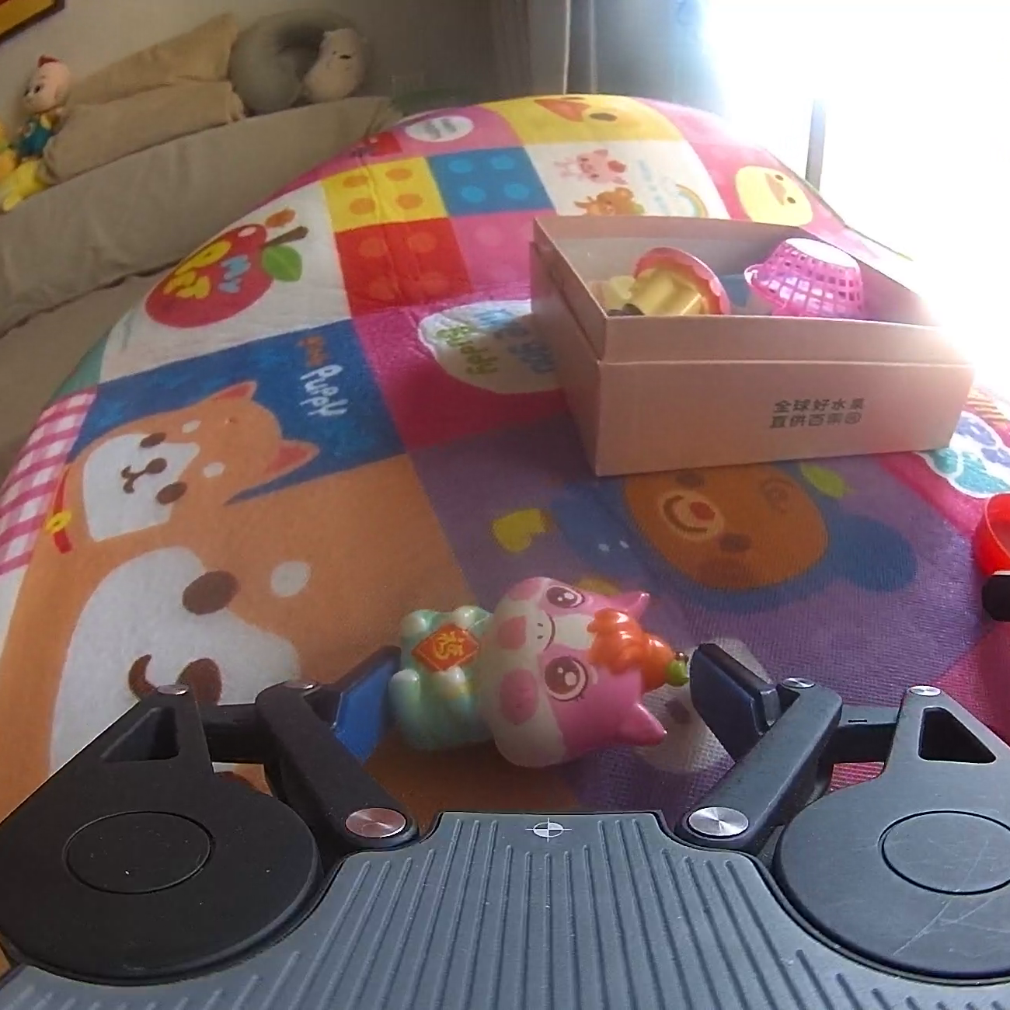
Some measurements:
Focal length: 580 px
**Question:** Can you tell me if the pink pig toy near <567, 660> is narrow enough for a gripper that opens to 8 cm? Reply YES or NO.
**Answer:** YES

**Question:** Compared with the pink plastic basket near <805, 278>, is the pink pig toy down or up in the picture?
**Answer:** down

**Question:** As the image shows it, is the pink plastic basket near <805, 278> left or right of the pink pig toy?
**Answer:** right

**Question:** With respect to the picture, does the pink pig toy head down or up to reach the pink cardboard box near <658, 391>?
**Answer:** up

